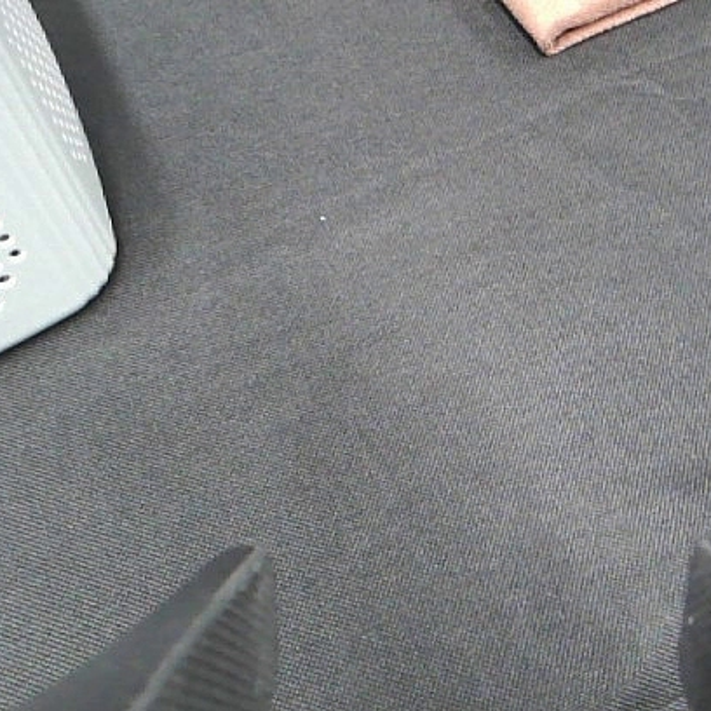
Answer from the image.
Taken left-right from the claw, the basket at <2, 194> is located 182 mm to the left.
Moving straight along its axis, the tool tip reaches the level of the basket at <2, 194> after 244 mm.
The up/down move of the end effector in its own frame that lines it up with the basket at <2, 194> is 20 mm up.
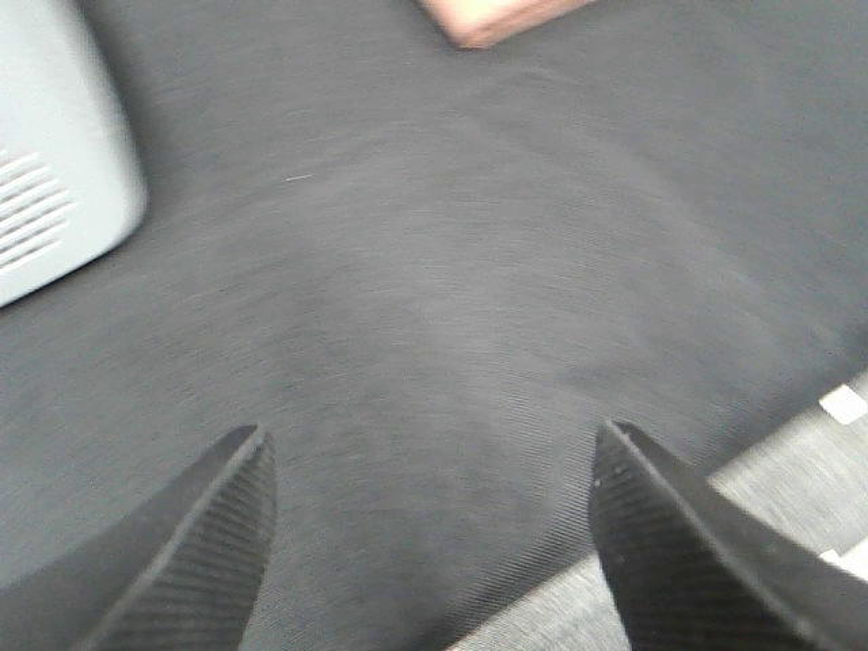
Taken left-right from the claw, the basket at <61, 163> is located 185 mm to the left.
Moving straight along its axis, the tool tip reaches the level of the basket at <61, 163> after 246 mm.
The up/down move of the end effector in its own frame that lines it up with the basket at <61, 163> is 13 mm up.
